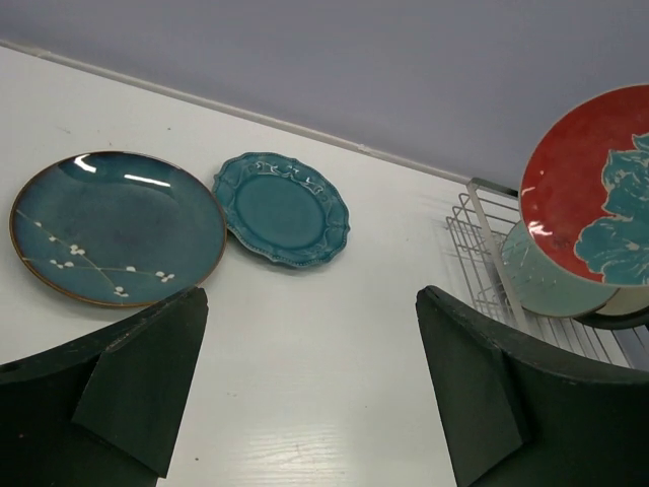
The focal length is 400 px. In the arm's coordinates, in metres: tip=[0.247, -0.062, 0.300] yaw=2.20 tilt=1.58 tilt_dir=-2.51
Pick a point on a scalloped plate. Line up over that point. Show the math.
Scalloped plate: pixel (287, 213)
Spot straight below the gripper: (191, 456)
Offset right in the picture: about 0.067 m
Offset up in the picture: about 0.321 m
Picture right, in the arm's axes = (cos(yaw), sin(yaw)) = (cos(2.20), sin(2.20)) = (-0.589, 0.808)
Picture up, in the arm's axes = (-sin(yaw), cos(yaw)) = (-0.808, -0.589)
Move = offset right * picture right + offset up * picture up = 0.067 * (-0.589, 0.808) + 0.321 * (-0.808, -0.589) = (-0.299, -0.135) m
Goal = tip + move = (0.247, -0.062) + (-0.299, -0.135) = (-0.052, -0.197) m
Length of the move = sqrt((-0.299)^2 + (-0.135)^2) = 0.328 m
Lined up before the move (within 0.02 m)? 0.328 >= 0.02, so no
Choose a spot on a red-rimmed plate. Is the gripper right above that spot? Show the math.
Red-rimmed plate: pixel (584, 188)
Spot straight below the gripper: (191, 456)
Offset right in the picture: about 0.351 m
Offset up in the picture: about 0.260 m
Picture right, in the arm's axes = (cos(yaw), sin(yaw)) = (cos(2.20), sin(2.20)) = (-0.589, 0.808)
Picture up, in the arm's axes = (-sin(yaw), cos(yaw)) = (-0.808, -0.589)
Move = offset right * picture right + offset up * picture up = 0.351 * (-0.589, 0.808) + 0.260 * (-0.808, -0.589) = (-0.417, 0.130) m
Goal = tip + move = (0.247, -0.062) + (-0.417, 0.130) = (-0.170, 0.068) m
Length of the move = sqrt((-0.417)^2 + 0.130^2) = 0.437 m
Lined up (within 0.02 m)? 0.437 >= 0.02, so no
